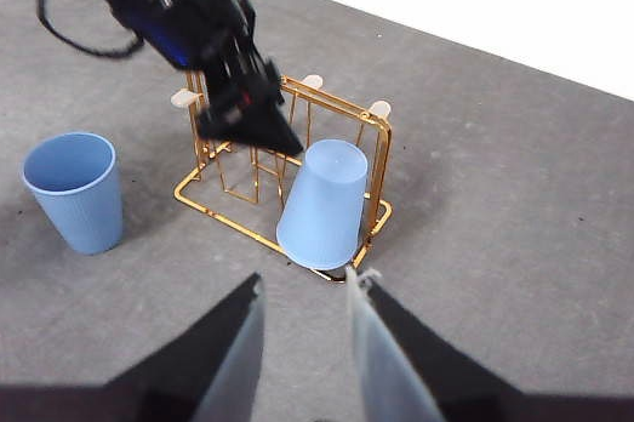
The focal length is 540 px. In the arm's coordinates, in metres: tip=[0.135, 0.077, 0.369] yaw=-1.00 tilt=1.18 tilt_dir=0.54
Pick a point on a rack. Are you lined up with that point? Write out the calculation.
Rack: at (343, 109)
Going straight down, the gripper lands: below the picture
Gap right in the picture ≈ 0.040 m
Gap up in the picture ≈ 0.311 m
Picture right, in the arm's axes = (cos(yaw), sin(yaw)) = (cos(-1.00), sin(-1.00)) = (0.540, -0.841)
Picture up, in the arm's axes = (-sin(yaw), cos(yaw)) = (0.841, 0.540)
Move = gap right · picture right + gap up · picture up = 0.040 · (0.540, -0.841) + 0.311 · (0.841, 0.540) = (0.283, 0.134) m
Goal = tip + move = (0.135, 0.077) + (0.283, 0.134) = (0.418, 0.211) m
Distance to move = √(0.283² + 0.134²) = 0.313 m
Lined up (within 0.02 m)? 0.313 ≥ 0.02, so no
